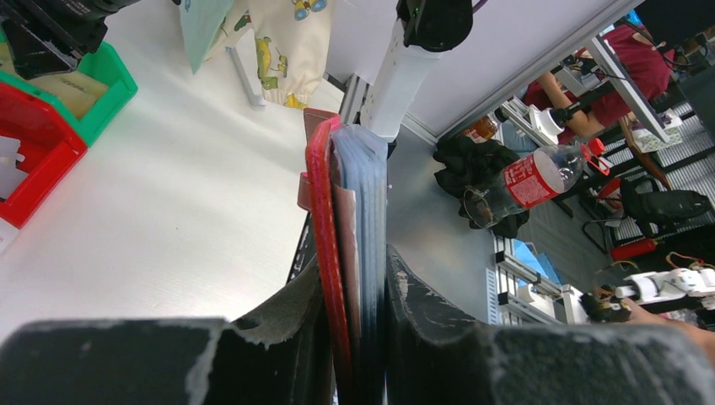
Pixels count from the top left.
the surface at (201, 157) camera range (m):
0.558
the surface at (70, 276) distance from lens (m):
0.400
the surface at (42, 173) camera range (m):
0.390
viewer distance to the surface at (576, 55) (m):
0.971
